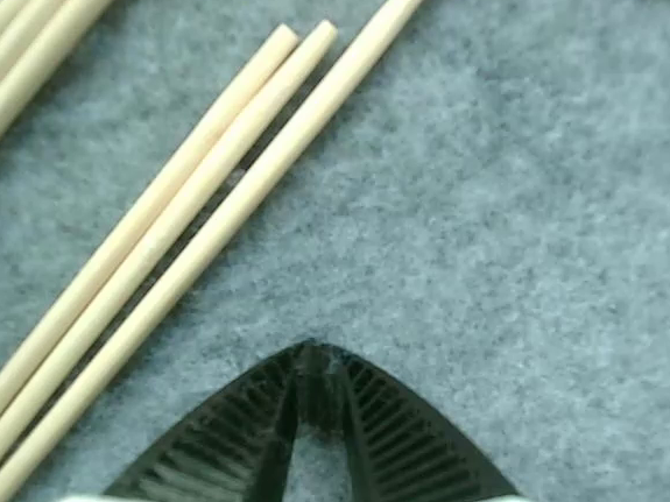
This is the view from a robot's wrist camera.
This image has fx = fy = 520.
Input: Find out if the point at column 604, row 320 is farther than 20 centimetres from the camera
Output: Nope
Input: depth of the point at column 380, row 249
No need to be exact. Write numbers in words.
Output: Eleven centimetres
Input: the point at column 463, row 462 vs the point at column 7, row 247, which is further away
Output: The point at column 7, row 247
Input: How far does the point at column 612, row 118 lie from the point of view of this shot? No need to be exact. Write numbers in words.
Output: Ten centimetres
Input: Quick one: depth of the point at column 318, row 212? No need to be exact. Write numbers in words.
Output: Eleven centimetres
